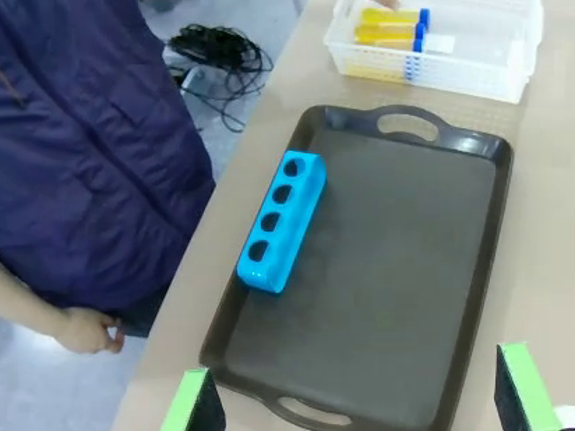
Operator: If you measured the rack at (281, 222) with a tape, what would you get along its longest side? Reply in plain English.
Robot: It's about 17.5 cm long.
Operator: How far from the tubes at (394, 34) is the rack at (281, 222)? Reply in plain English.
Robot: I get 35.8 cm.
Operator: How do the tubes at (394, 34) and the rack at (281, 222) compare, which is closer to the camera? Reply in plain English.
Robot: It's the rack.
